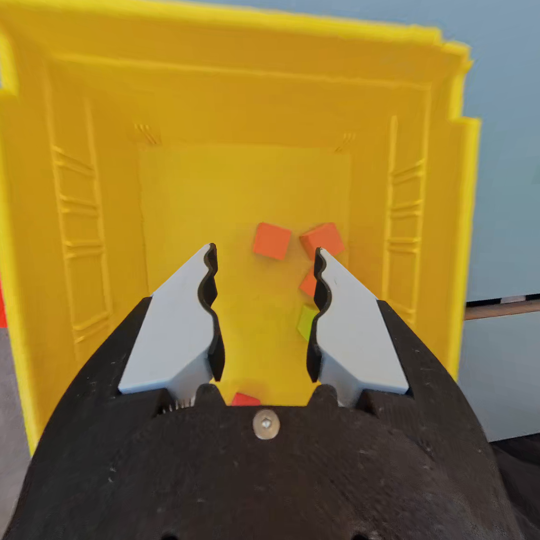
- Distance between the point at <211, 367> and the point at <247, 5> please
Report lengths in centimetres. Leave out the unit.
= 26.8
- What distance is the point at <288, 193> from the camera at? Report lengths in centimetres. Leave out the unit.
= 20.2
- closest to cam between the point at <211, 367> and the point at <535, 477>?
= point at <211, 367>
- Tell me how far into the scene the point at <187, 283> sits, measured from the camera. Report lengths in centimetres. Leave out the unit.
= 9.9
